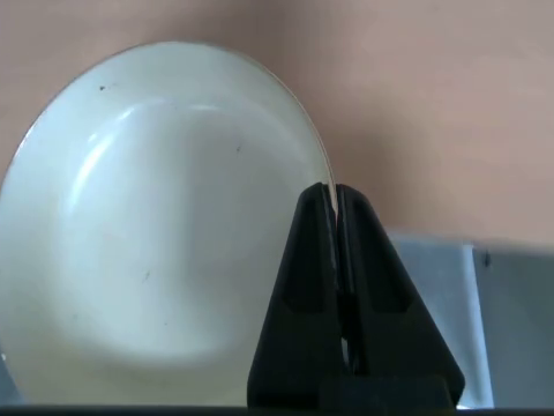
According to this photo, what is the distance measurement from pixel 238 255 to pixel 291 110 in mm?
66

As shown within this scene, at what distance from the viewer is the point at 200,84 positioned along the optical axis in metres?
0.16

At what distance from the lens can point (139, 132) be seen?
178 millimetres

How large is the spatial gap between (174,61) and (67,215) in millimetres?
90

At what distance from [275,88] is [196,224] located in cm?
7.0

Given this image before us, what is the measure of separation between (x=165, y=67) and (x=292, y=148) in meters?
0.06

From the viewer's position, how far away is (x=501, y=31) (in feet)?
0.61

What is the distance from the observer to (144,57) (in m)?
0.16

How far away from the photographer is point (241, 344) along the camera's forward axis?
0.16 m

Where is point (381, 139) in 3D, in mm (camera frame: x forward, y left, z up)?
(197, -56, 37)

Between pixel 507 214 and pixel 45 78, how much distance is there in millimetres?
308

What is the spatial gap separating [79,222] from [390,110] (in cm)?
16.6

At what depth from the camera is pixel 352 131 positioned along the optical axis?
0.663ft

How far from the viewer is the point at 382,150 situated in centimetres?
19.6

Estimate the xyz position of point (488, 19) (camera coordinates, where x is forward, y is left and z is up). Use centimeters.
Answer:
(18.8, -11.1, 10.0)

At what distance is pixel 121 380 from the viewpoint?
16.8cm

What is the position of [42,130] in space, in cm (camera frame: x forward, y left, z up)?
(17.2, 10.4, 3.4)

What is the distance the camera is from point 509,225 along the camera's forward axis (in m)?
0.17

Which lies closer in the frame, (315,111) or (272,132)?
(272,132)
